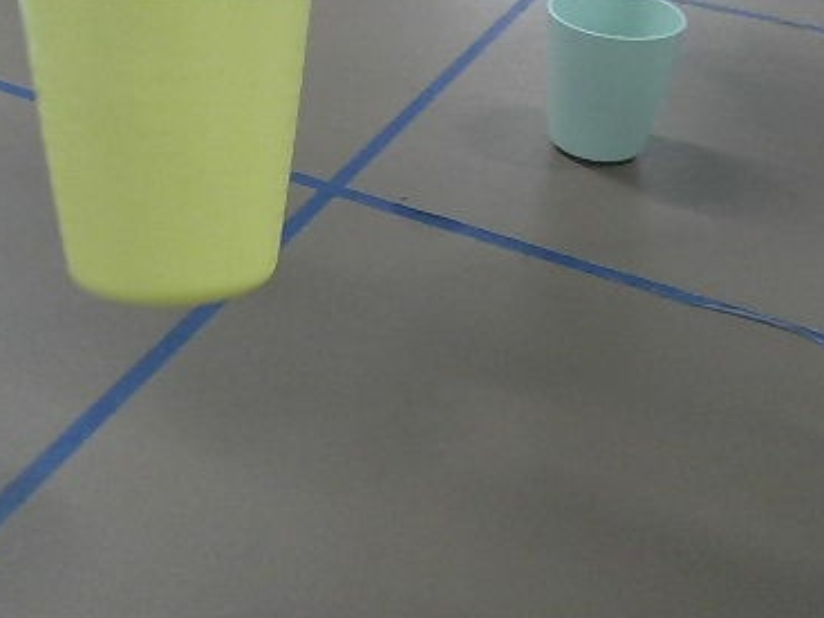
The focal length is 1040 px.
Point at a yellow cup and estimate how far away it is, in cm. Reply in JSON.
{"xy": [166, 86], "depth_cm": 28.6}
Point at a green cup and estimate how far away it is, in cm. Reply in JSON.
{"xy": [598, 86], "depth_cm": 59.4}
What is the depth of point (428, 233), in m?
0.532
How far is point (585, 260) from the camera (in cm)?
51.7
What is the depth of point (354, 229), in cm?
53.4
